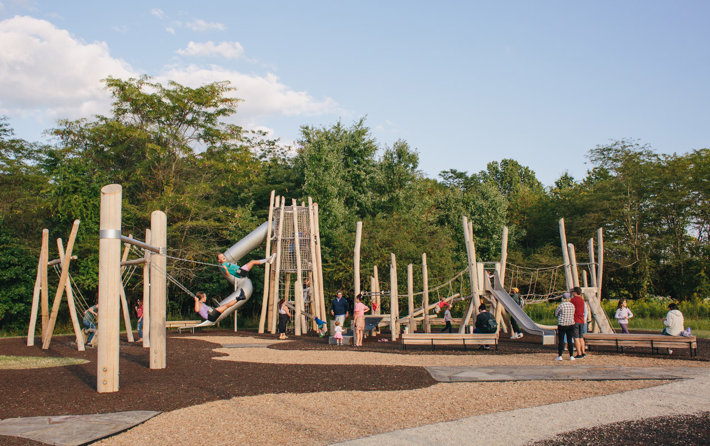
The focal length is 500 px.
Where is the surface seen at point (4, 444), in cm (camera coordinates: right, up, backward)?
(-319, -202, -457)

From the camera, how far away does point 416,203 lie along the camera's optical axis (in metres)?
29.2

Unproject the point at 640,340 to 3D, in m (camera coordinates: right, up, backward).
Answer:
(6.14, -2.52, -10.78)

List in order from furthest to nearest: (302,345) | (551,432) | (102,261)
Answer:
(302,345), (102,261), (551,432)

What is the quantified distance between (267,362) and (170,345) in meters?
4.52

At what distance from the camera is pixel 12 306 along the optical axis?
22.1m

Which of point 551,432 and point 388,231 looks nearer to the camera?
point 551,432

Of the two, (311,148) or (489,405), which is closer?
(489,405)

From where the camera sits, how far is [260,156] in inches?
1384

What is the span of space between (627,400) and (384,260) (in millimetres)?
18393

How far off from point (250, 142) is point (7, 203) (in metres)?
14.2

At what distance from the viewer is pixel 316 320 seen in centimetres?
1686

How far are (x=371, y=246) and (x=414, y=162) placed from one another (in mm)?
7894

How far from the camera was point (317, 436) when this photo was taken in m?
4.89

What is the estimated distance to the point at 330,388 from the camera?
7215 millimetres

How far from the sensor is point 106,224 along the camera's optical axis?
7.16 m

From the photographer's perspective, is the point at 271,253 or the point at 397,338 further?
the point at 271,253

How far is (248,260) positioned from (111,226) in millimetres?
18194

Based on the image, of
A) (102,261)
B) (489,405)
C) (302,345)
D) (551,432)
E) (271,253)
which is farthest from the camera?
(271,253)

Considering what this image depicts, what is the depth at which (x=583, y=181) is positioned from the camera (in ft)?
119

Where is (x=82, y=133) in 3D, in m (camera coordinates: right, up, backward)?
(-14.46, 4.76, -26.59)

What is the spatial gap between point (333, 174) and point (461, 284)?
1379cm

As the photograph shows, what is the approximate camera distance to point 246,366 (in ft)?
31.3
